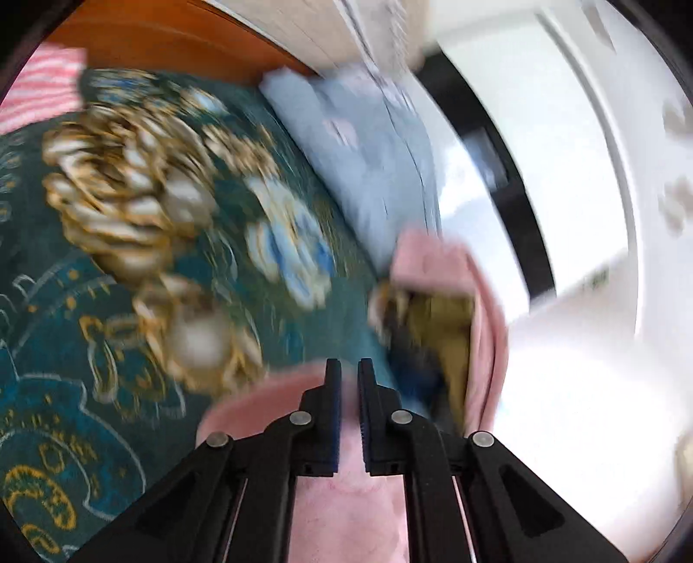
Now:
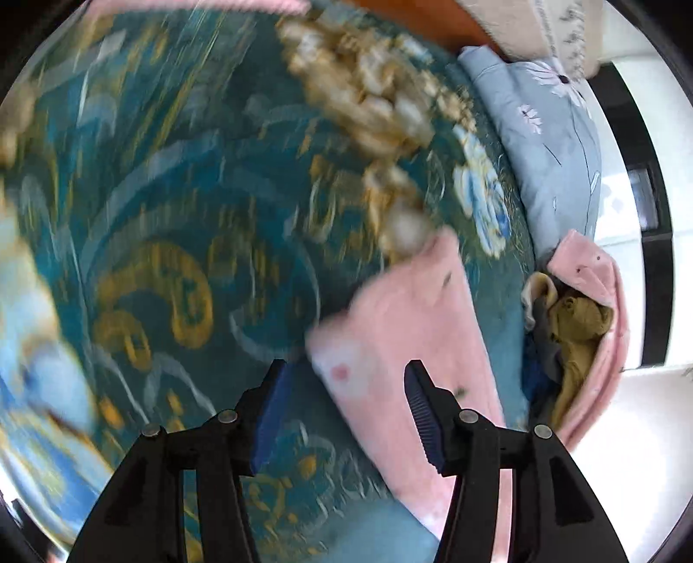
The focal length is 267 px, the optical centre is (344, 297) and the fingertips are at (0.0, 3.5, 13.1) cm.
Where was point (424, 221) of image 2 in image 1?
[218, 320]
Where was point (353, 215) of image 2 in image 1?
[134, 355]
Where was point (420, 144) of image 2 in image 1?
[198, 226]
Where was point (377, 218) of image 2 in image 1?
[160, 346]
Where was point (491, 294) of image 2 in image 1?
[323, 344]
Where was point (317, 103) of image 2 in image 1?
[77, 237]
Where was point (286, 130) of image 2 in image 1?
[53, 287]
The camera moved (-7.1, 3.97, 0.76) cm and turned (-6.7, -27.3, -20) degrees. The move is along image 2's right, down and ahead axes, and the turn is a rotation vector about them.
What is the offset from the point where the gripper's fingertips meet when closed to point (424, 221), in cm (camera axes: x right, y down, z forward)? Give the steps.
In image 1: (218, 320)
Lens distortion: too large to triangulate
Depth ≈ 22.6 cm
Right of the camera ≈ 7.2 cm
Down from the camera ≈ -6.9 cm
Offset = (right, down, depth) - fingertips = (7.2, -6.9, 22.6) - (0.0, 3.5, 13.1) = (7.2, -10.4, 9.5) cm
Between the fingers? no
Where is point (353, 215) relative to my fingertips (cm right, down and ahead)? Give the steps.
In image 1: (134, 355)
Lens distortion: too large to triangulate
Depth ≈ 17.4 cm
Right of the camera ≈ 0.6 cm
Down from the camera ≈ -5.5 cm
Offset = (right, down, depth) - fingertips = (0.6, -5.5, 17.4) - (0.0, 3.5, 13.1) = (0.6, -9.0, 4.3) cm
Between the fingers? no
